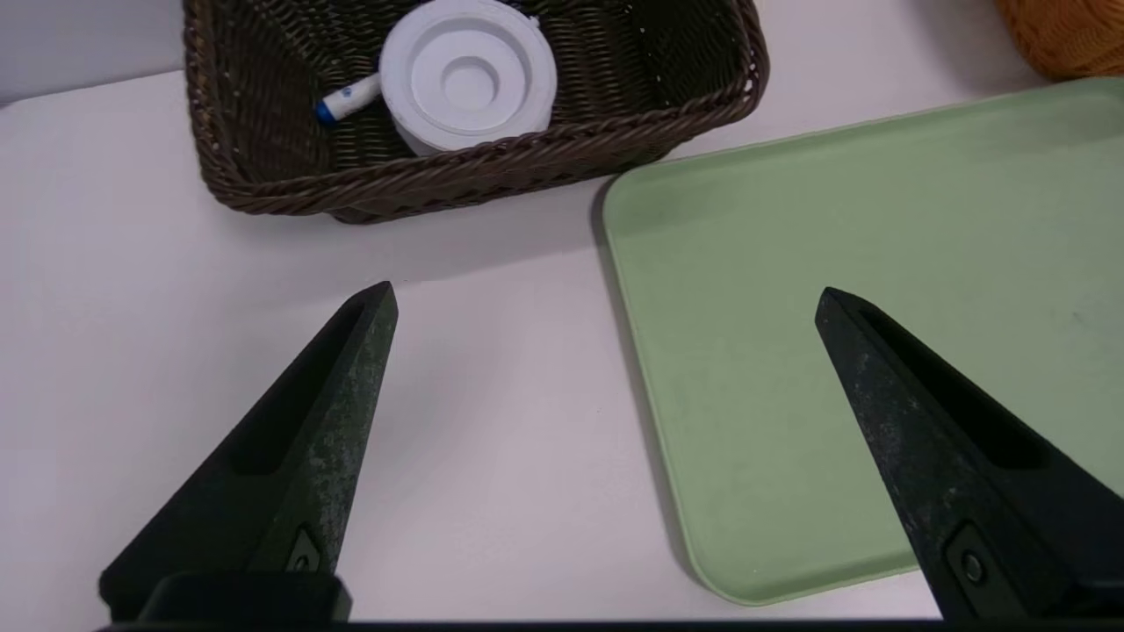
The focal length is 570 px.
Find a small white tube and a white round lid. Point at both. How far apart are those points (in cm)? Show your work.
Small white tube: at (348, 96), depth ≈ 37.6 cm
White round lid: at (465, 75), depth ≈ 35.8 cm
Offset across the image ≈ 8.2 cm
Depth offset = 37.6 - 35.8 = 1.8 cm
Total distance = √(offset across the image² + depth offset²) = √(8.2² + 1.8²) = 8.4 cm
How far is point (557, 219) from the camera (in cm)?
37.9
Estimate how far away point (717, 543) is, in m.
0.315
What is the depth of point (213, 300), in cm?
37.1
